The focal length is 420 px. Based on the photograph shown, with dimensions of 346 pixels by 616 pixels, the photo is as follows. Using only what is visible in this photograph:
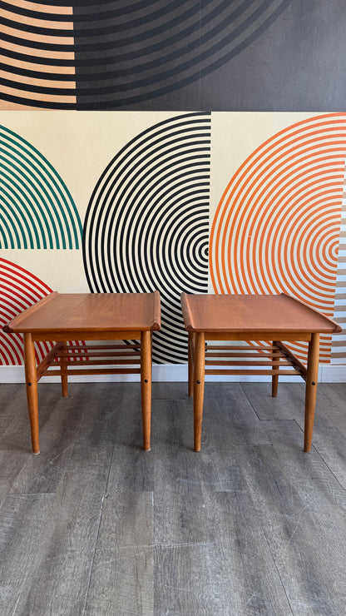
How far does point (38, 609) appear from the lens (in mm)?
1194

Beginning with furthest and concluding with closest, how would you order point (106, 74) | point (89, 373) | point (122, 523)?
point (106, 74), point (89, 373), point (122, 523)

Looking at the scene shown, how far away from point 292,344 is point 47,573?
79.7 inches

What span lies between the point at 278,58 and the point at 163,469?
7.72 feet

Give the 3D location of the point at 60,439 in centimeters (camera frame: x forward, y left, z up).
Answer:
(212, 57, -66)

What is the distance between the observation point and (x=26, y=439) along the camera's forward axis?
2121 mm

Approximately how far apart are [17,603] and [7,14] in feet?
9.31

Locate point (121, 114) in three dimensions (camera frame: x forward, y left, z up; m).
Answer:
(2.51, 0.31, 1.16)

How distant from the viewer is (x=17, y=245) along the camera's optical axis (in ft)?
8.70

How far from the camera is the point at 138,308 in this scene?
2.16 m

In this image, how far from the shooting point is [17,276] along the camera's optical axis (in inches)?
106

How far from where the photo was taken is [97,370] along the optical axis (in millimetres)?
2094

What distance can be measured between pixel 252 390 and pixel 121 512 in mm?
1343

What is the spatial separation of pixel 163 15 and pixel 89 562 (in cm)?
271

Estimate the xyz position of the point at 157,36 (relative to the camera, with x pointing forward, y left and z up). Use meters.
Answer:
(2.41, 0.09, 1.57)

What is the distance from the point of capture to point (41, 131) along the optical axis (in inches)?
99.4

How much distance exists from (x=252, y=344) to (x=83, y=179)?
1.51 metres

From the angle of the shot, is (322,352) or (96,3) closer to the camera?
(96,3)

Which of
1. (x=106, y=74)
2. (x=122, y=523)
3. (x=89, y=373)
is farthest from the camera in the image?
(x=106, y=74)

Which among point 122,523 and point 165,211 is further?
point 165,211

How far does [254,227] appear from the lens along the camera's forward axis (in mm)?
2672

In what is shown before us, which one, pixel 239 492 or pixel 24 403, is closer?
pixel 239 492

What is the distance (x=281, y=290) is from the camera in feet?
9.06
